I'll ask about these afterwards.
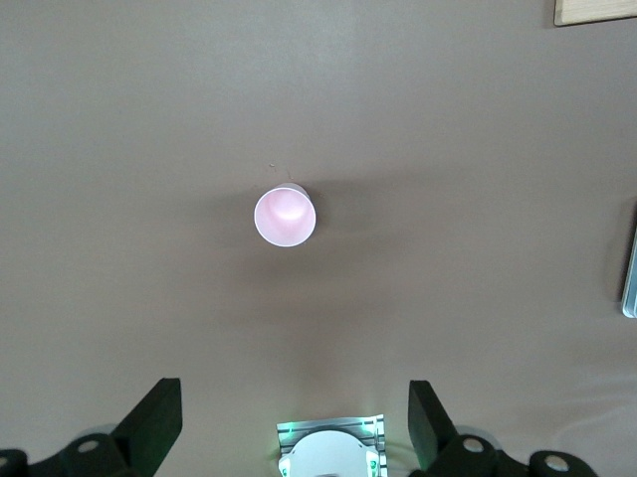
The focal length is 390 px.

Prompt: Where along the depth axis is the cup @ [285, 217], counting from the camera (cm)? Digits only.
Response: 54.6

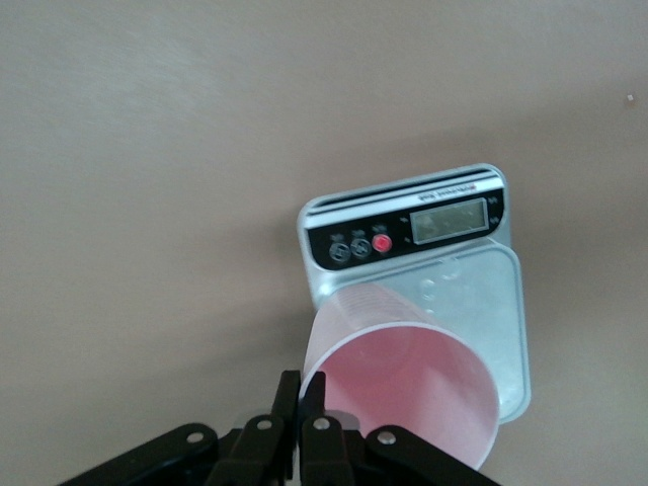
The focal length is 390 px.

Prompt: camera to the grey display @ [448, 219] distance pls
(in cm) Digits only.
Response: 27.3

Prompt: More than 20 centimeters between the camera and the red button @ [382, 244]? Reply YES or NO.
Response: YES

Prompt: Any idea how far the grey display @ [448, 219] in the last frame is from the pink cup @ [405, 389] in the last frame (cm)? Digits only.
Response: 12.2

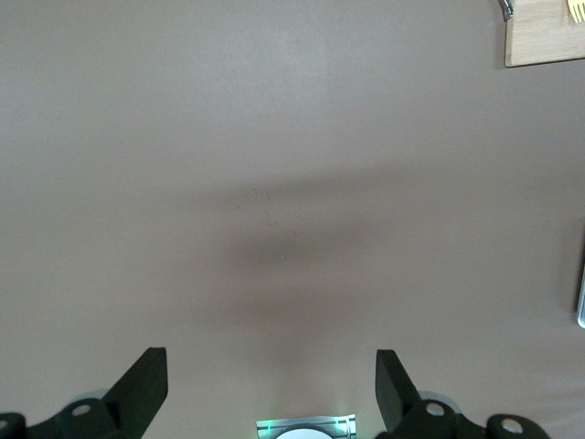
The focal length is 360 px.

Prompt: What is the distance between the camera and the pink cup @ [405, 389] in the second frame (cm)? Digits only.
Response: 21.1

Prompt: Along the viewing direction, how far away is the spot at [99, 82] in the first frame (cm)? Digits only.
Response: 49.3

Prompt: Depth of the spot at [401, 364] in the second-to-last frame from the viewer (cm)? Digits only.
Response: 22.2

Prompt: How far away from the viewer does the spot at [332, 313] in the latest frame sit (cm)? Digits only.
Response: 61.6

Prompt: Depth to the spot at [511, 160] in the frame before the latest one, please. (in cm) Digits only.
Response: 29.2

